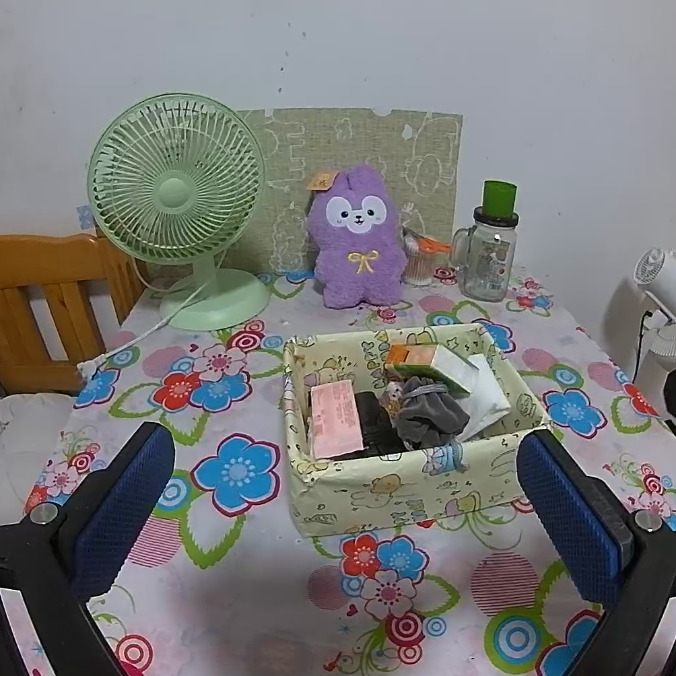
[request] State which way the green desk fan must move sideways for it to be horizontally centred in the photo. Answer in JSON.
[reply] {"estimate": "right"}
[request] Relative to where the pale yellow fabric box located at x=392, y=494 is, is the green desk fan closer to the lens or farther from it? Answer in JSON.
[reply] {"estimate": "farther"}
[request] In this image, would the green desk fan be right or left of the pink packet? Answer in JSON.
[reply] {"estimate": "left"}
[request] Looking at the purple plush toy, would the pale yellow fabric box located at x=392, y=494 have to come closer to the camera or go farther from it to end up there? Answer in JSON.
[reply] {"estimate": "farther"}
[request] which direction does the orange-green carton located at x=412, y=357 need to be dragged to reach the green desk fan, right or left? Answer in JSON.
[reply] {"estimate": "left"}
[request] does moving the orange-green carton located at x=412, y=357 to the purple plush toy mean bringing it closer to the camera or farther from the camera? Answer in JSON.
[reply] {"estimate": "farther"}
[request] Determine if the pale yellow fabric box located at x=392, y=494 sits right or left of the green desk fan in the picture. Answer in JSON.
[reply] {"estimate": "right"}
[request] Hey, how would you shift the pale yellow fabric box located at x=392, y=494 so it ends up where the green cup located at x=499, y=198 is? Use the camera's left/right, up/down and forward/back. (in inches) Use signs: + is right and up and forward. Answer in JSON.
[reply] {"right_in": 7.9, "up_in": 11.6, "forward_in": 12.0}
